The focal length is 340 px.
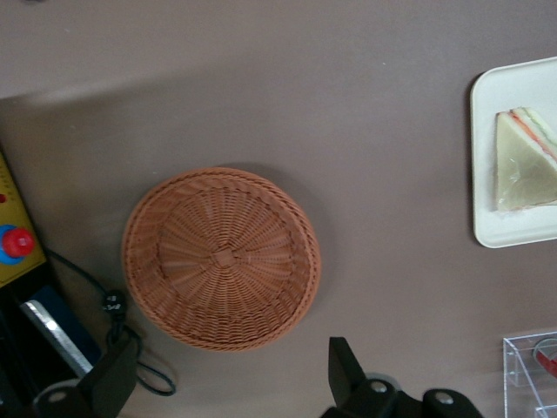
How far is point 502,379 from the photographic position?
1.966ft

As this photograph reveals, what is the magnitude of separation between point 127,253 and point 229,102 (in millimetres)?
268

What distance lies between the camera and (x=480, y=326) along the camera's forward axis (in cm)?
57.3

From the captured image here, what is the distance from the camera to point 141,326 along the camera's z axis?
58.9cm

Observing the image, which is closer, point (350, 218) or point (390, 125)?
point (390, 125)

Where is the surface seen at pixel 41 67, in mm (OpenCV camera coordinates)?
(-343, -209, 481)

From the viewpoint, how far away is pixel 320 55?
1.539 ft

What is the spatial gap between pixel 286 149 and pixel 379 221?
183 mm

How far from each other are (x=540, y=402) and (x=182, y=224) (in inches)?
27.72

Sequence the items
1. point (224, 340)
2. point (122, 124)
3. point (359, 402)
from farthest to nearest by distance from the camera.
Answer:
1. point (224, 340)
2. point (122, 124)
3. point (359, 402)

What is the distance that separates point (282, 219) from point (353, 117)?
182 mm

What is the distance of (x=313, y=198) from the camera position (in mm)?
521

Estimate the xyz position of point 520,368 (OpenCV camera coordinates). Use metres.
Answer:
(0.423, 0.274, 0.592)

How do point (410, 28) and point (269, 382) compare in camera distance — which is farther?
point (269, 382)

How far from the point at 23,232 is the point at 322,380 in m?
0.54

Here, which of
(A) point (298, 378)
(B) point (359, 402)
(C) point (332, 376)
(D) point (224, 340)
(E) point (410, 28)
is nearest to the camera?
(B) point (359, 402)

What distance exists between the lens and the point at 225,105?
489 millimetres

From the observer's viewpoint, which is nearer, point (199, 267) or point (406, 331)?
point (199, 267)

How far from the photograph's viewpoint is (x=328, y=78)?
47.7cm

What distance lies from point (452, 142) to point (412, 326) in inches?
12.27

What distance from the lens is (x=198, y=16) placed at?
46.0 centimetres

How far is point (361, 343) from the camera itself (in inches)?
23.11

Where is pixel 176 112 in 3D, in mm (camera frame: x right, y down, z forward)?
(-153, -147, 493)
